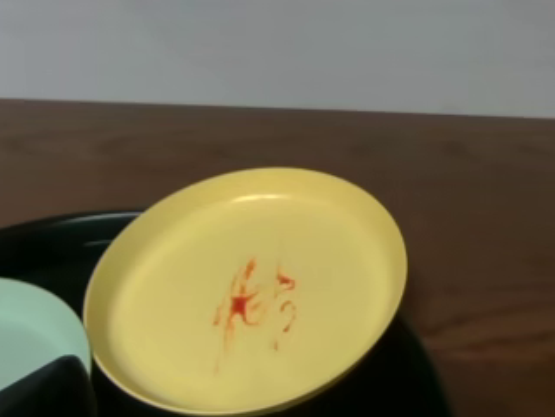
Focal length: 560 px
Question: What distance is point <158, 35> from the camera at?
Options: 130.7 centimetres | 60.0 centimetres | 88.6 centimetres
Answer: 60.0 centimetres

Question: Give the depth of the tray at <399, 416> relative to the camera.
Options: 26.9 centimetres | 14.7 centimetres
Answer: 26.9 centimetres

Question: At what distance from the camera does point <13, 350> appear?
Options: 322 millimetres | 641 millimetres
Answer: 322 millimetres

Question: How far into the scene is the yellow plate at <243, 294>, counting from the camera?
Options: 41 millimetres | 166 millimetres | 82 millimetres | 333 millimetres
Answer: 333 millimetres

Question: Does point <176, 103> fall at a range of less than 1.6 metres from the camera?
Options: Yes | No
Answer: Yes

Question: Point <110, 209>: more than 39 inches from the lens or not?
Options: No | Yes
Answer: No

